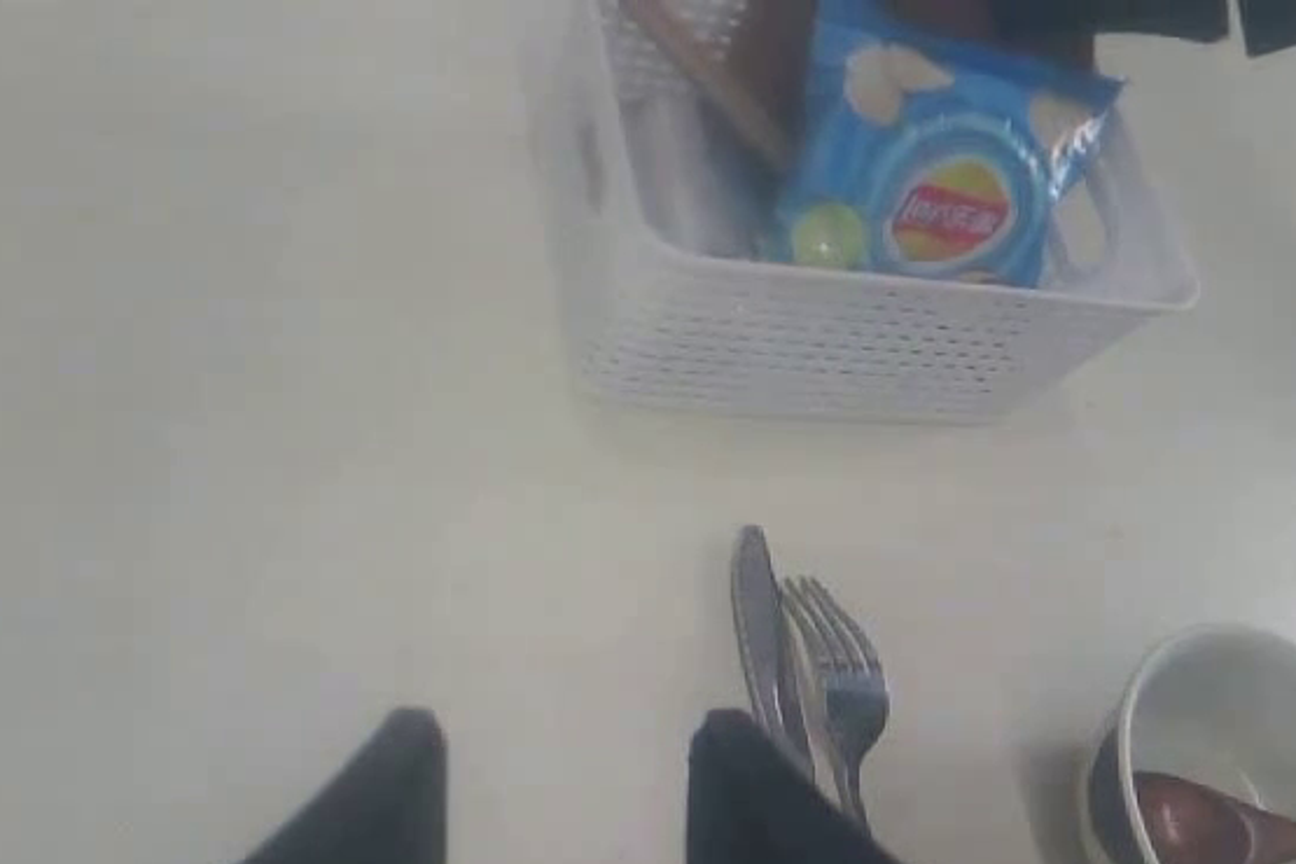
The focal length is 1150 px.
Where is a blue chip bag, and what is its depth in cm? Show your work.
Location: (946, 145)
Edges: (808, 126), (1075, 183)
Size in the image = √((1075 − 808)² + (183 − 126)²) = 273 px
True size ≈ 9.6 cm
Depth = focal length × true size ÷ size in the image = 1150 × 9.6 ÷ 273 = 40.4 cm
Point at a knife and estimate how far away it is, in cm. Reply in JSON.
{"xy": [764, 643], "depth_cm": 38.7}
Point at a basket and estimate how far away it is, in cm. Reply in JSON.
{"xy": [671, 328], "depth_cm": 38.1}
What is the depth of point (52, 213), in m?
0.401
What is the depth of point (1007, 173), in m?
0.381
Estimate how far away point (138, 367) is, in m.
0.380
